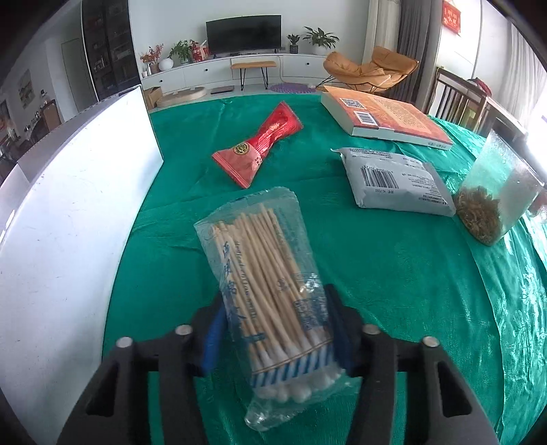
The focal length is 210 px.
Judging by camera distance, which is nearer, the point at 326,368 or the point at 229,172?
the point at 326,368

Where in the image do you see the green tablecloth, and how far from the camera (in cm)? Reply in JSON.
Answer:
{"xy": [393, 274], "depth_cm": 13.6}

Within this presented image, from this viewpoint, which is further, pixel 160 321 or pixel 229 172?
pixel 229 172

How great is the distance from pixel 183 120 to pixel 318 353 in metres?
0.368

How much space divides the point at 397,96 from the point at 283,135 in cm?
270.9

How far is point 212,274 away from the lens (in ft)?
0.454

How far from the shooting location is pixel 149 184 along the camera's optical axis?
195 mm

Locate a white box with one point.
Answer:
[68, 219]

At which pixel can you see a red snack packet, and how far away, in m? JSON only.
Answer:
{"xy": [260, 147], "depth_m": 0.189}

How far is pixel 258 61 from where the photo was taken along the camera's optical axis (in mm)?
1835

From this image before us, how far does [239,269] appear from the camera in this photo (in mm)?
106

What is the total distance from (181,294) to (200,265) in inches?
0.98

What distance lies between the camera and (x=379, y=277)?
0.135m

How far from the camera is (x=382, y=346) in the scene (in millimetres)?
64

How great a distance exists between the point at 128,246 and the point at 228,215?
4.23 inches

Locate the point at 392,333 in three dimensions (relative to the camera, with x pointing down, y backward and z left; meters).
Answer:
(0.063, -0.112, -0.076)

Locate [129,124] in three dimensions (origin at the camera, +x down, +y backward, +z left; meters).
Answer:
(-0.102, -0.138, 0.135)

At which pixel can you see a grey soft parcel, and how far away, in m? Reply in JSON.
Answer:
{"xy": [393, 181], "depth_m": 0.162}

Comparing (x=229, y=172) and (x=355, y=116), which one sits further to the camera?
(x=355, y=116)

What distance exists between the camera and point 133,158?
15.6 centimetres

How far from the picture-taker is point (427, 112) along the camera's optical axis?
1658mm

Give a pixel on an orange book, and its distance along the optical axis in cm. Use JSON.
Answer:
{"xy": [383, 116], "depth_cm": 25.1}
